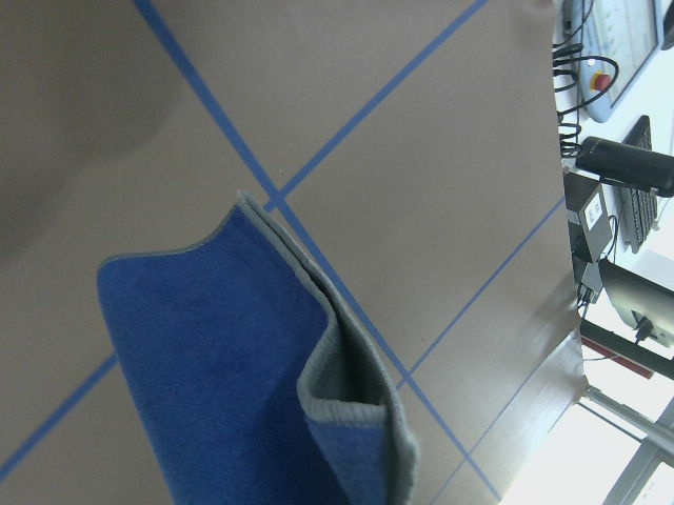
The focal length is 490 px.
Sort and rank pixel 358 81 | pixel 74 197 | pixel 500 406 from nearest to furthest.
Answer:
pixel 74 197 < pixel 358 81 < pixel 500 406

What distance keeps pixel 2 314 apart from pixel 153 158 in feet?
0.496

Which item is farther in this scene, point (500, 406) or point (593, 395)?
point (593, 395)

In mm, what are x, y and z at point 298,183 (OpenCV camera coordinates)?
(-36, -67, 458)

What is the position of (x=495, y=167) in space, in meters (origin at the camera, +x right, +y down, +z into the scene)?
(0.209, -0.116, 0.649)

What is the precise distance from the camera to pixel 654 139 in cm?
116.9

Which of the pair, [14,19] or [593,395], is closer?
[14,19]

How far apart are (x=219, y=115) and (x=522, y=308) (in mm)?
695

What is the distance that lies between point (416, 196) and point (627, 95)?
2.218ft

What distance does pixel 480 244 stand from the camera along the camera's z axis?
70.6cm

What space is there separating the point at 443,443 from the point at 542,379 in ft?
1.122

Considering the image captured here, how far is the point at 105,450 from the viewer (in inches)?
17.39

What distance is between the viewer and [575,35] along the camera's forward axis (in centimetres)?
76.4

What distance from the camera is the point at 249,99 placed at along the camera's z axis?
1.287 ft

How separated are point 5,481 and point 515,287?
73.4 cm

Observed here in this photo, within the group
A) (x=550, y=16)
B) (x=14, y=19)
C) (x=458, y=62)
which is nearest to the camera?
(x=14, y=19)

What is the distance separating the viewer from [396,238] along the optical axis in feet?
1.902

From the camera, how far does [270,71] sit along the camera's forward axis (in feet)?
1.294

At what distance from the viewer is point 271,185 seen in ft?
1.444

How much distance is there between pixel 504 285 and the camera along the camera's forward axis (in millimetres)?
808

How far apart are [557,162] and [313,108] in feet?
1.558

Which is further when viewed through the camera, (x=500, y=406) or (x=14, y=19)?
(x=500, y=406)

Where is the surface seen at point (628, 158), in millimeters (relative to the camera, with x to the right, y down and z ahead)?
(549, -184, 923)
